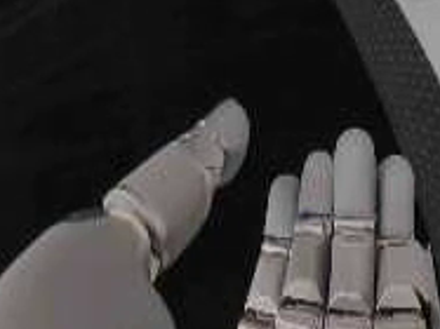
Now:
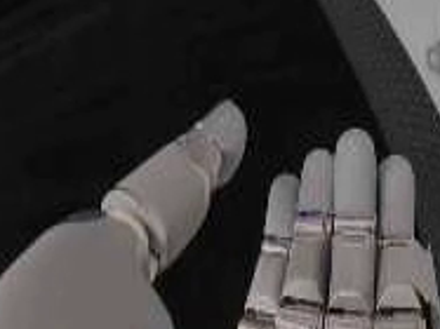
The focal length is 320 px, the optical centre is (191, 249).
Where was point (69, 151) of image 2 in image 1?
[66, 113]
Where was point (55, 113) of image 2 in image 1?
[52, 77]
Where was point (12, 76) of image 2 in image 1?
[10, 44]
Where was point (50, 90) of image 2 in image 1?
[47, 55]
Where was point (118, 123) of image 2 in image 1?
[114, 83]
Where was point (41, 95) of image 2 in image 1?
[38, 60]
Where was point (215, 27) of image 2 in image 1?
out of view
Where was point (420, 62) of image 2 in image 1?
out of view
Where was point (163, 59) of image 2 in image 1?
[158, 21]
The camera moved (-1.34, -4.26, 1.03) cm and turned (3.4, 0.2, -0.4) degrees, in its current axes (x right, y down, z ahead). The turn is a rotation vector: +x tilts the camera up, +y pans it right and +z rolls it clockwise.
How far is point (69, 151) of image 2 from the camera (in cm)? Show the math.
Same point in image 1: (66, 113)
Lens distortion: too large to triangulate
Estimated depth ≈ 84.1 cm
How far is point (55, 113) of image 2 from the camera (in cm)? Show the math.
Same point in image 1: (52, 77)
Lens distortion: too large to triangulate
Estimated depth ≈ 89.2 cm
